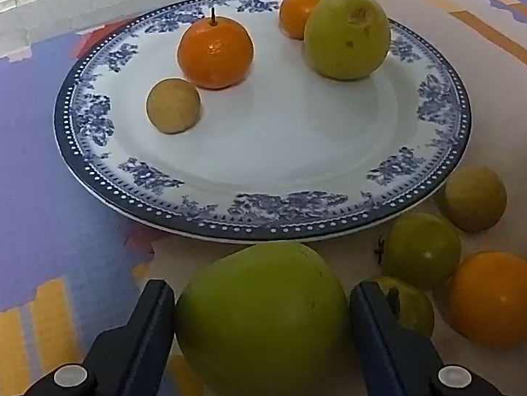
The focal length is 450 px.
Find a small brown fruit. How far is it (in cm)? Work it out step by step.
Position in the image: (173, 107)
Opposite edges: (168, 78), (179, 133)
Size in pixels = √((179 − 168)² + (133 − 78)²) = 56 px
True size ≈ 2.7 cm
Distance = focal length × true size ÷ size in pixels = 450 × 2.7 ÷ 56 = 21.7 cm
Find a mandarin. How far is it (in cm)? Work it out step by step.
Position in the image: (215, 55)
Opposite edges: (183, 32), (247, 74)
Size in pixels = √((247 − 183)² + (74 − 32)²) = 77 px
True size ≈ 4.1 cm
Distance = focal length × true size ÷ size in pixels = 450 × 4.1 ÷ 77 = 24.0 cm
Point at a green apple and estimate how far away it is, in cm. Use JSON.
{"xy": [346, 36], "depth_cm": 22.1}
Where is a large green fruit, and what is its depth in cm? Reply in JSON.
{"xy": [262, 321], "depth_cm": 9.9}
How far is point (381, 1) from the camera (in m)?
0.33
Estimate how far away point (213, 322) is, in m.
0.10
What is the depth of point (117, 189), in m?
0.18
